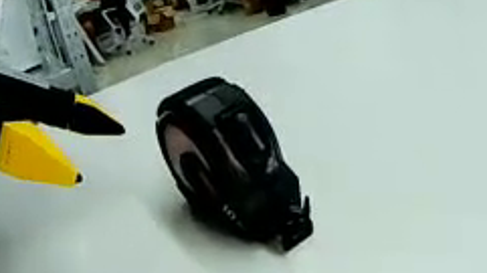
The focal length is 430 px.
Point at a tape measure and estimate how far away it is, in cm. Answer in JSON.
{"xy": [229, 148], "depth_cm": 22.4}
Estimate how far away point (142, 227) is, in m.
0.278
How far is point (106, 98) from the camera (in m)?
0.602
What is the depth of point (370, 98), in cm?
38.9
